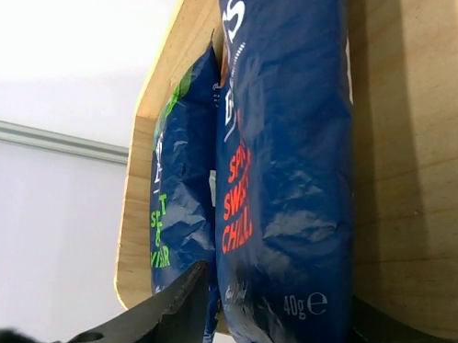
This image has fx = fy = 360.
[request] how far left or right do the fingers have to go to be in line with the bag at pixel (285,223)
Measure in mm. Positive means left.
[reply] -9
